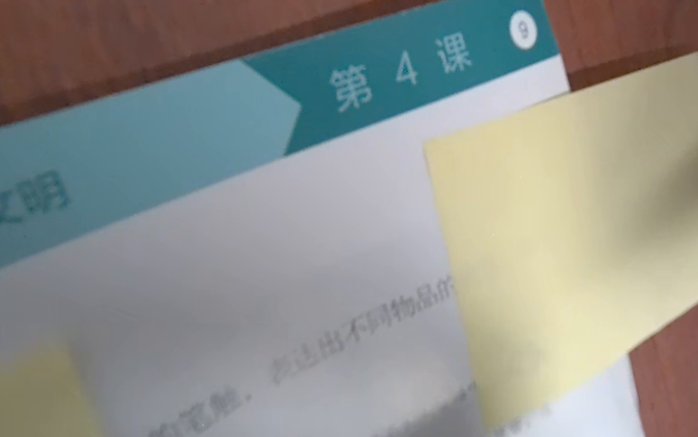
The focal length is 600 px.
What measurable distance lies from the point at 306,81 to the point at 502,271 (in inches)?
1.89

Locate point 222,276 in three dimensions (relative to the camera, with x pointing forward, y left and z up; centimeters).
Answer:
(9.3, 1.7, -0.7)

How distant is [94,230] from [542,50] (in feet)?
0.254

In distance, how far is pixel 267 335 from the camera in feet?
0.316

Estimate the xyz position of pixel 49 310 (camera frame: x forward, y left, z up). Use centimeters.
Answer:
(8.6, 3.5, -1.0)

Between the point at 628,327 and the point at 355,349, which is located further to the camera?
the point at 628,327

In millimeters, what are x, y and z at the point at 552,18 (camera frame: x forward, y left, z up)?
(109, -40, 36)

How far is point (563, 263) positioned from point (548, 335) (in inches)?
0.54

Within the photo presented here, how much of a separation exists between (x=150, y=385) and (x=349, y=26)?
2.20 inches

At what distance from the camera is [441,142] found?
10.2 cm

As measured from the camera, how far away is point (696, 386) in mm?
140

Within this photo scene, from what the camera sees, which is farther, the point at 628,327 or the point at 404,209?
the point at 628,327

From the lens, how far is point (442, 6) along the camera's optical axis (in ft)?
0.326

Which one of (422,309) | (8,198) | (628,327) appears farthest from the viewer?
(628,327)

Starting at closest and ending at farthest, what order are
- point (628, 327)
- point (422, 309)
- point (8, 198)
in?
point (8, 198) < point (422, 309) < point (628, 327)

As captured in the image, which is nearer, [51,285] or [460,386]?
[51,285]

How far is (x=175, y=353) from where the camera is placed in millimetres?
92

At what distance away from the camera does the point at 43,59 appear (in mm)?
85

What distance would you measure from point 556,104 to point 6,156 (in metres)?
0.085

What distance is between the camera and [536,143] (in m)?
0.110

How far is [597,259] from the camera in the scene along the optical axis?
0.392ft

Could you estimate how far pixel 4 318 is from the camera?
85 mm

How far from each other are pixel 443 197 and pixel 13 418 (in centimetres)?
6.4
